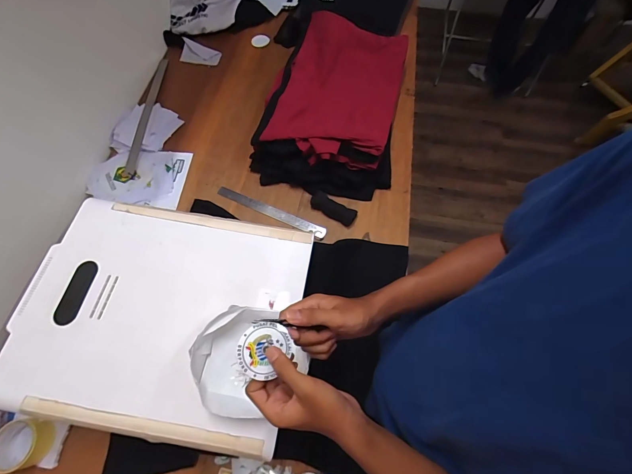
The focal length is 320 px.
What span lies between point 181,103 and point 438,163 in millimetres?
1466

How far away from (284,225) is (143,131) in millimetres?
549

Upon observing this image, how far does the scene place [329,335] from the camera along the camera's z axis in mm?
413

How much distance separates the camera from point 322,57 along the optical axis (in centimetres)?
97.6

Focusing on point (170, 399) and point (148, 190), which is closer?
point (170, 399)

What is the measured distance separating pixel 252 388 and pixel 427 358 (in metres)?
0.225

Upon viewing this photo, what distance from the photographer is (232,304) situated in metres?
0.594

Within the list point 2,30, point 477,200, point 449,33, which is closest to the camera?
point 2,30

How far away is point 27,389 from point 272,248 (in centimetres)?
46.7

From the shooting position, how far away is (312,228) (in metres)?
0.843

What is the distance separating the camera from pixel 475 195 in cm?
181.7

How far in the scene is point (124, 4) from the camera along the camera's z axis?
3.240 ft

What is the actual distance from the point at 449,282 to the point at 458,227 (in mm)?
1420

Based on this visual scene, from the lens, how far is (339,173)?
84.8 centimetres

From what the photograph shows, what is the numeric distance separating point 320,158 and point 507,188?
1.520m

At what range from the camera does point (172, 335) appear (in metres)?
0.576

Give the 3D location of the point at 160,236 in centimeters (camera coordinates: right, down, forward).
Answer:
(-31.5, -0.2, 64.5)

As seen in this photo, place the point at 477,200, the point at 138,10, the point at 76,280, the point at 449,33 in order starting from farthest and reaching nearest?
the point at 449,33, the point at 477,200, the point at 138,10, the point at 76,280

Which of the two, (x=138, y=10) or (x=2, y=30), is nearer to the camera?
(x=2, y=30)

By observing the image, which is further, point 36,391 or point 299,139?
point 299,139

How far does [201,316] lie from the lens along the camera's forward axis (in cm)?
58.9

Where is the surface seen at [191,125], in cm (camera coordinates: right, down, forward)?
(-39.2, -35.3, 99.4)

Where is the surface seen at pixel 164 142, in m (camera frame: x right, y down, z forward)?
(-0.452, -0.284, 0.948)
